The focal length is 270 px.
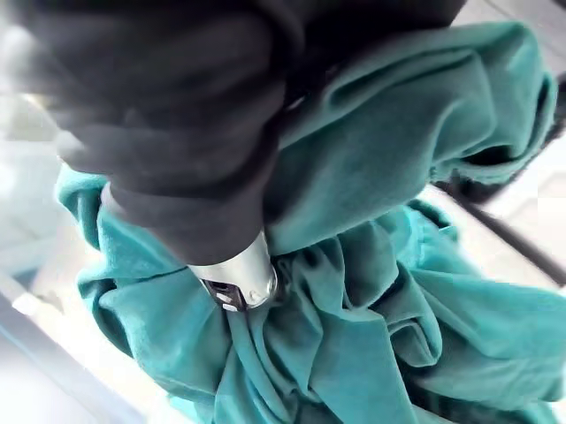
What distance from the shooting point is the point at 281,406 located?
0.109m

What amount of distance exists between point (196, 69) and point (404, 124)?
0.169 feet

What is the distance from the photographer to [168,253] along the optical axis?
101 millimetres

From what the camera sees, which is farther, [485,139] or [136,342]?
[136,342]

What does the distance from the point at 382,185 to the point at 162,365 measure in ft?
0.339

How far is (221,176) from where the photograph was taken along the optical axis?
2.46 inches

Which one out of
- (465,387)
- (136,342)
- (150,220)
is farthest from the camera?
(465,387)

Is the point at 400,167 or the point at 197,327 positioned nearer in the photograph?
the point at 400,167

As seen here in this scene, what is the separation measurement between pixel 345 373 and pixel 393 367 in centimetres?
2.0

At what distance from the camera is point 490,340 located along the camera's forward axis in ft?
0.445

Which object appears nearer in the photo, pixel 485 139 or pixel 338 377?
pixel 485 139

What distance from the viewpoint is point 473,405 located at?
142 mm

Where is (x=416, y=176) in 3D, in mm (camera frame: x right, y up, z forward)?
(40, 13, 76)

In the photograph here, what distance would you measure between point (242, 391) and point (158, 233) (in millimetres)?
81

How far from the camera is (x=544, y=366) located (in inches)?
5.39

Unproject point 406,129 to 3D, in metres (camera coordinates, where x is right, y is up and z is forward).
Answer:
(0.033, 0.024, 0.068)

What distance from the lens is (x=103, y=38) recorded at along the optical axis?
3.6cm

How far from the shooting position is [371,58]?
0.053 metres

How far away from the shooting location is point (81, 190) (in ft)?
0.275

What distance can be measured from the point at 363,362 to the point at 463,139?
3.50 inches

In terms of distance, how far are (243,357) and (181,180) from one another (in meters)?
0.077

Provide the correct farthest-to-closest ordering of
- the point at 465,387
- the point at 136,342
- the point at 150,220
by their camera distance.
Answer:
the point at 465,387, the point at 136,342, the point at 150,220

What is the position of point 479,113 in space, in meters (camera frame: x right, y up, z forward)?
(0.054, 0.029, 0.070)
